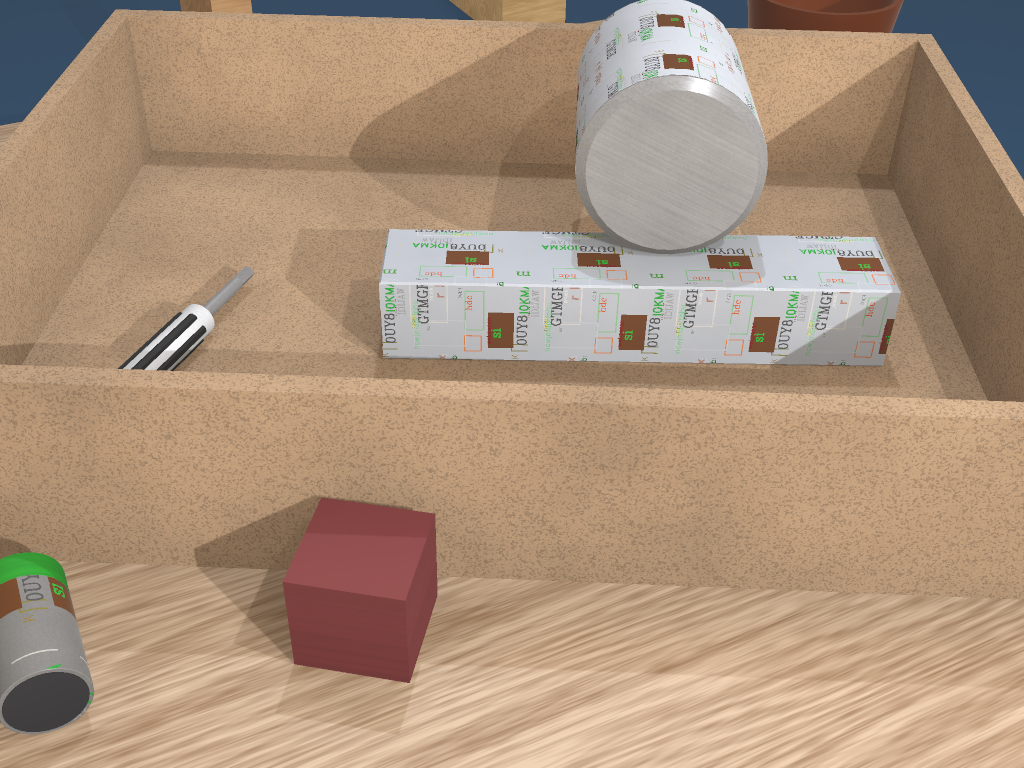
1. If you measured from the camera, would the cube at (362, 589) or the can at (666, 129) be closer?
the cube
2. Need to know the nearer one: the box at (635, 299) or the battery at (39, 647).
the battery
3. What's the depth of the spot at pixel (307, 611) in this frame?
13.9 inches
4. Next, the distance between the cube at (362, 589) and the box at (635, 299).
7.1 inches
